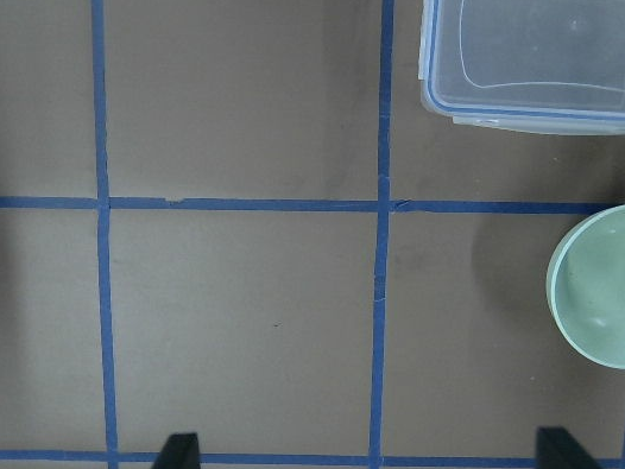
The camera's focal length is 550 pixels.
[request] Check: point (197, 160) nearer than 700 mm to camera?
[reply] Yes.
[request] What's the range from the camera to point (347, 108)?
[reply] 472 mm.
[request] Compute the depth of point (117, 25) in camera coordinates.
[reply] 466 mm.
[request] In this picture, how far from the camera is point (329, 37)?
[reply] 465 mm.
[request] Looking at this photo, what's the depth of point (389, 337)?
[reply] 497 mm.
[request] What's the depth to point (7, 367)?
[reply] 508 mm.
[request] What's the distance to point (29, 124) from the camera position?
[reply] 478 mm.
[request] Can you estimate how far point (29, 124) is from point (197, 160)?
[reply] 147 mm.
